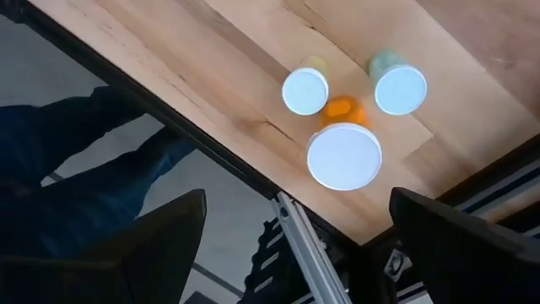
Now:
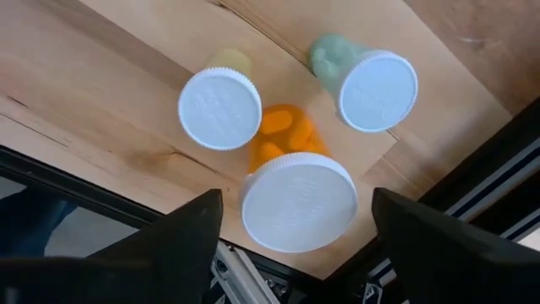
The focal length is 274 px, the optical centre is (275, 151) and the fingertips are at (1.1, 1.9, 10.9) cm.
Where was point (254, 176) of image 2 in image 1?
[317, 134]
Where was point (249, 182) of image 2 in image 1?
[314, 136]
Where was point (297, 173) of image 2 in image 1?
[344, 134]
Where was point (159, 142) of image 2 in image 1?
[257, 113]
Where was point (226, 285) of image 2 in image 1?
[286, 227]
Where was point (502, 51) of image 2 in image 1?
[532, 72]
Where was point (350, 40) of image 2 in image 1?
[400, 55]
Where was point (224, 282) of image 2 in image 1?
[284, 224]
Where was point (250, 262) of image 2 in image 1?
[305, 215]
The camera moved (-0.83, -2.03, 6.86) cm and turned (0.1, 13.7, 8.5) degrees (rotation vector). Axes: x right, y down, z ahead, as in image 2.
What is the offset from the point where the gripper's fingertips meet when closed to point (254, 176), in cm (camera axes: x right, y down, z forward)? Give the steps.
Same point in image 1: (317, 134)
Lens distortion: small
Without the rotation = (317, 134) rotated by (-0.1, -13.7, -8.5) degrees = (248, 133)
Shift in y = 133 - 176 = -43 px
Pixels from centre = 133 - 151 = -18 px
Depth = (focal length * move down - pixels from centre * move ahead) / shift = (274 * (-2.03) - (-18) * 6.86) / (-43) = (-556.22 - (-123.48)) / (-43) = -432.74 / (-43) = 10.1 cm
Right of the camera = (x - centre x) * depth / focal length = (254 - 275) * 10.1 / 274 = -0.8 cm
Down from the camera = (y - centre y) * depth / focal length = (176 - 151) * 10.1 / 274 = 0.9 cm
Offset = (right, down, depth) - fingertips = (-0.8, 0.9, 10.1) - (1.1, 1.9, 10.9) = (-1.9, -1.0, -0.8) cm
Would closing now pinch that exact spot? maybe
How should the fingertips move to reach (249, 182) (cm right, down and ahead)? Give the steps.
Same point in image 1: (314, 136)
Lens distortion: small
Without the rotation = (314, 136) rotated by (-0.1, -13.7, -8.5) degrees = (246, 136)
Shift in y = 136 - 182 = -46 px
Pixels from centre = 136 - 151 = -15 px
Depth = (focal length * move down - pixels from centre * move ahead) / shift = (274 * (-2.03) - (-15) * 6.86) / (-46) = (-556.22 - (-102.9)) / (-46) = -453.32 / (-46) = 9.9 cm
Right of the camera = (x - centre x) * depth / focal length = (249 - 275) * 9.9 / 274 = -0.9 cm
Down from the camera = (y - centre y) * depth / focal length = (182 - 151) * 9.9 / 274 = 1.1 cm
Offset = (right, down, depth) - fingertips = (-0.9, 1.1, 9.9) - (1.1, 1.9, 10.9) = (-2.0, -0.8, -1.0) cm
Would closing now pinch that exact spot? maybe
